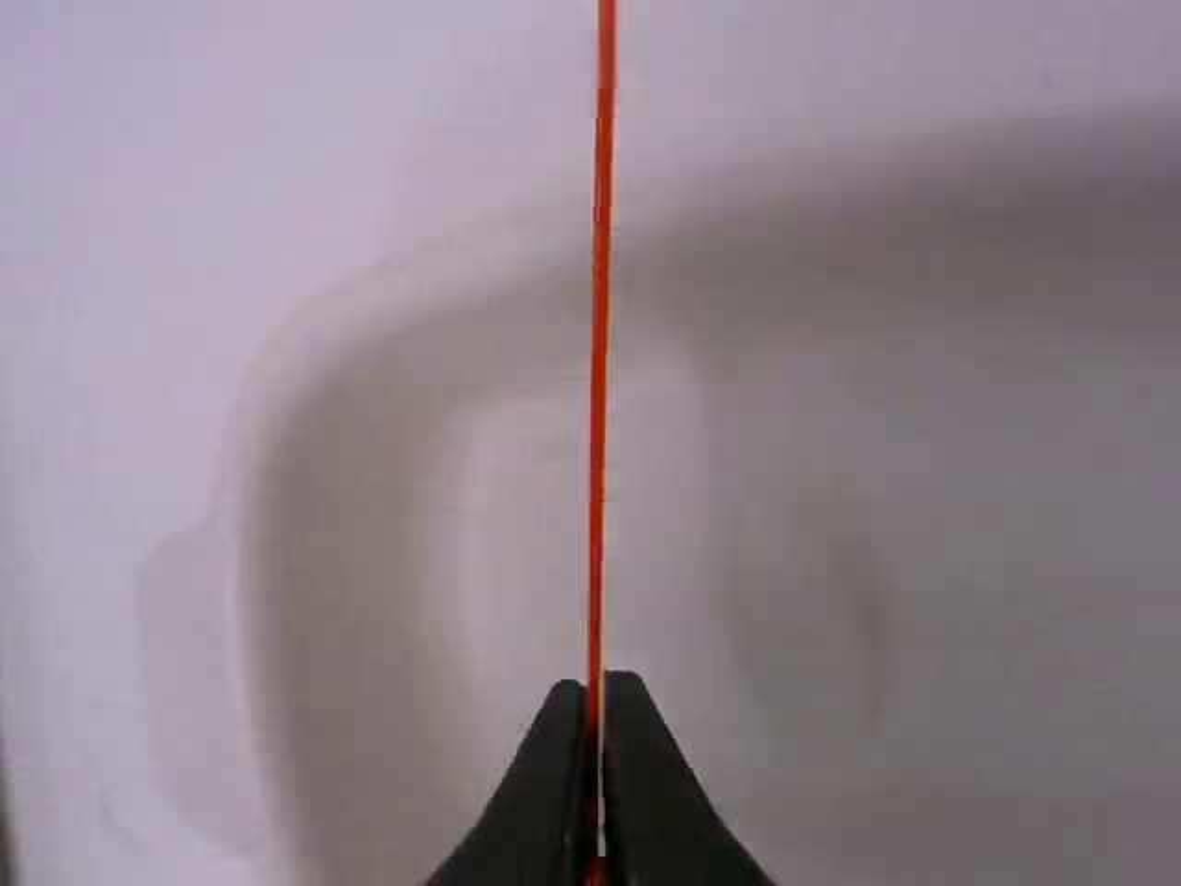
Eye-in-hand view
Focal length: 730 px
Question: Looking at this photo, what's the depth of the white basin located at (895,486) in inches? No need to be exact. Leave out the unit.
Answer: 5

